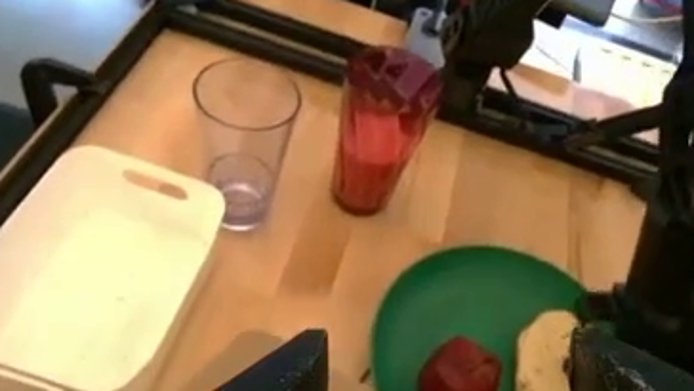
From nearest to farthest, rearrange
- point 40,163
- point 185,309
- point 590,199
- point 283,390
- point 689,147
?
point 283,390 < point 689,147 < point 185,309 < point 40,163 < point 590,199

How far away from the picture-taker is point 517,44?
689 millimetres

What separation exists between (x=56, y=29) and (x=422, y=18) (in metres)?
1.51

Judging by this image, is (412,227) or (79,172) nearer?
(79,172)

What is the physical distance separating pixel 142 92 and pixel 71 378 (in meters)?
0.33

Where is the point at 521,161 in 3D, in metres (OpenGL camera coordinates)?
(0.215, 0.041, -0.749)

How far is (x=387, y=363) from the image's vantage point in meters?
0.52

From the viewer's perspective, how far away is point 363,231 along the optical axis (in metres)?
0.63

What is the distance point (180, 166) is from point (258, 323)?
0.19 metres

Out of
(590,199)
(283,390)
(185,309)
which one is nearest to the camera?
(283,390)

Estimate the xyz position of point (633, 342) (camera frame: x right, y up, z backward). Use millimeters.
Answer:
(175, -89, -358)

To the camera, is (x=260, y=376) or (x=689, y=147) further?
(x=689, y=147)

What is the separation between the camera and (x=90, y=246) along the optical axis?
0.55 meters

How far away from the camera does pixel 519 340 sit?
1.800ft

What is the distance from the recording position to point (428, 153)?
0.73 meters

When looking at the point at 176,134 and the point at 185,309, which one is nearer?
the point at 185,309

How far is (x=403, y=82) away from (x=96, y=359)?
1.117ft

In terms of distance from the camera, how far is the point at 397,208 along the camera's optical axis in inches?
26.00

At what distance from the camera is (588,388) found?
92 mm

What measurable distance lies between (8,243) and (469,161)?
48.0cm

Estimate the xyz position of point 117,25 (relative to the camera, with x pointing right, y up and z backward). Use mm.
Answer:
(-719, 530, -2040)

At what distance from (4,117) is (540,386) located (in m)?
1.64

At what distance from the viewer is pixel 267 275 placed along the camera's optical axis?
577mm
